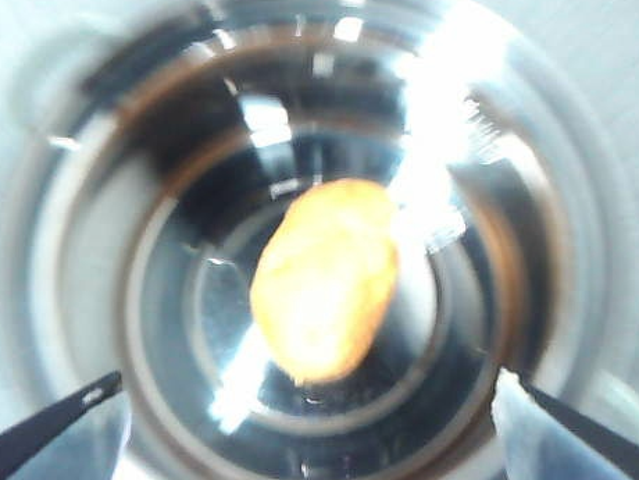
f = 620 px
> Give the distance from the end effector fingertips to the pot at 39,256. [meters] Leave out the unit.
0.162
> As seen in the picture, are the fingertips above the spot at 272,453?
yes
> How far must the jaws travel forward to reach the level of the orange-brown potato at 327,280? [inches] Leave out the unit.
4.9
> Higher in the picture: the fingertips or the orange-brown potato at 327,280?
the orange-brown potato at 327,280
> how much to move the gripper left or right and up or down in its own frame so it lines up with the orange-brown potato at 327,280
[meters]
right: 0.006; down: 0.026
